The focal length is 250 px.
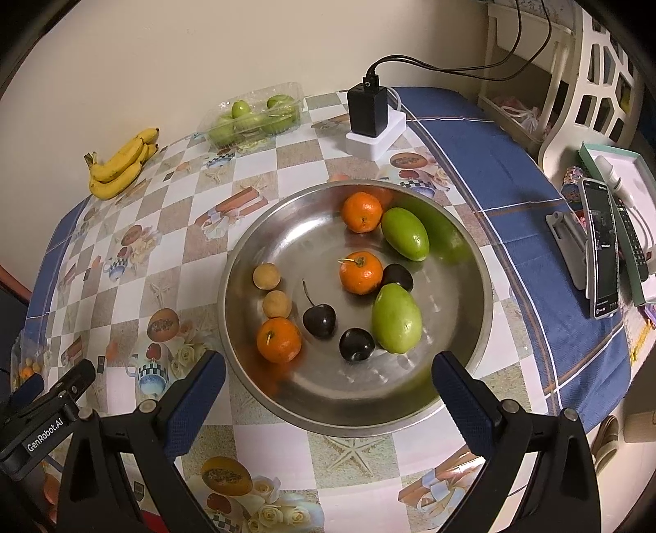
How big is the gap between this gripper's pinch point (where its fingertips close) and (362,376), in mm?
80

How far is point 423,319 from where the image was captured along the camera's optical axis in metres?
0.21

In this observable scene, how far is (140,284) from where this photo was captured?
0.27m

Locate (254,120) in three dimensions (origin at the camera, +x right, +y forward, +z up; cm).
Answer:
(-11.3, 32.4, 25.3)

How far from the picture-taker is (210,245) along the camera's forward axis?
276 mm

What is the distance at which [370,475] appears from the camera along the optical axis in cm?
15.1

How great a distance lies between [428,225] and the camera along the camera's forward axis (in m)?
0.23

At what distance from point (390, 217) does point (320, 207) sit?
2.98 inches

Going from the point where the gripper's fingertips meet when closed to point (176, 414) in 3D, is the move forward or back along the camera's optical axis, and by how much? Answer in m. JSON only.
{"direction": "back", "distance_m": 0.067}

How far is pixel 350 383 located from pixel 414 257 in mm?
123

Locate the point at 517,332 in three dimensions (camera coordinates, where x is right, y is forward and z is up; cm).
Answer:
(17.9, 18.4, -4.8)

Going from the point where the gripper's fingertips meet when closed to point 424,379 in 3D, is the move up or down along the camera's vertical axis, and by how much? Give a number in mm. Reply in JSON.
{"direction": "down", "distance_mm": 41}

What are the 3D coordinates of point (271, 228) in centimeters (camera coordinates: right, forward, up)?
(-5.6, 24.4, 5.4)

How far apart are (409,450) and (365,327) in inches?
4.38

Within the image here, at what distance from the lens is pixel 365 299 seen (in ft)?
0.73

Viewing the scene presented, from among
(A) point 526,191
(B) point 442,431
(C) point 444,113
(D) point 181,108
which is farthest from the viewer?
(D) point 181,108

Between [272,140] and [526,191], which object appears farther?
[272,140]

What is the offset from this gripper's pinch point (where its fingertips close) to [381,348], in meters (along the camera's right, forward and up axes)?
(0.044, 0.071, -0.018)

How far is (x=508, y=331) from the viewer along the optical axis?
18.6 centimetres

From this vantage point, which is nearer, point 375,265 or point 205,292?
point 375,265

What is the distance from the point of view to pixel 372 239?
248mm

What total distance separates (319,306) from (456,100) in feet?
1.75

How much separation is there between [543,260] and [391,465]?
26.7 centimetres

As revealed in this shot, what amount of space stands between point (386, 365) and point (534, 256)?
212mm

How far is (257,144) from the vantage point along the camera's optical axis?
36.0 centimetres

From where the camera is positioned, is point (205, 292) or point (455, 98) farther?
point (455, 98)

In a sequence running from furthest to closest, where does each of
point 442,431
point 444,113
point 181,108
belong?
point 181,108 > point 444,113 > point 442,431
